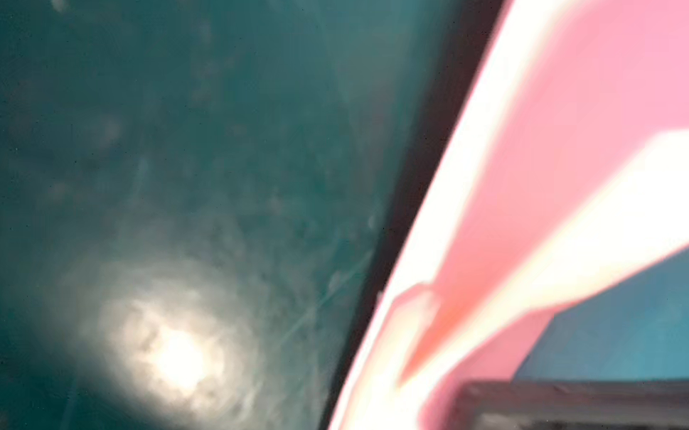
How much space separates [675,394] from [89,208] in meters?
0.096

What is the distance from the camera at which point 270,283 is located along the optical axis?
0.061 meters

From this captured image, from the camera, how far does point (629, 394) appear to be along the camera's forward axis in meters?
0.080

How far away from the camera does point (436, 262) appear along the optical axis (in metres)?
0.075

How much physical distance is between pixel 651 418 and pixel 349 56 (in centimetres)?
7.2

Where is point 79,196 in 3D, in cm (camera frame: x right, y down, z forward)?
(-2.4, -0.1, 4.6)

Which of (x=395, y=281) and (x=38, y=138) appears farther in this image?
(x=395, y=281)

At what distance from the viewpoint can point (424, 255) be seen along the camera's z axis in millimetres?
73

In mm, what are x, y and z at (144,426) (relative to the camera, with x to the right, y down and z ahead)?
(-24, 24, 55)

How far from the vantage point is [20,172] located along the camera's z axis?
0.141 ft

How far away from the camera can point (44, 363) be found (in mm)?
47

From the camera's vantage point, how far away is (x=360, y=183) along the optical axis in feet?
0.214

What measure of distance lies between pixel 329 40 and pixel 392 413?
0.188ft

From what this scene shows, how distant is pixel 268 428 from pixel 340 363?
14 mm

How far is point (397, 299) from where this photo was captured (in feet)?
0.239

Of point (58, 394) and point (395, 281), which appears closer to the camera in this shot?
point (58, 394)

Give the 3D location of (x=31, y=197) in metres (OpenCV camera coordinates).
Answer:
(-0.027, -0.001, 0.044)

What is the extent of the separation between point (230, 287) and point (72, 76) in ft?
0.085

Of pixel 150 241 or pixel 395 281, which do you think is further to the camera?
pixel 395 281

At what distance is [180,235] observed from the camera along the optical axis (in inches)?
2.07
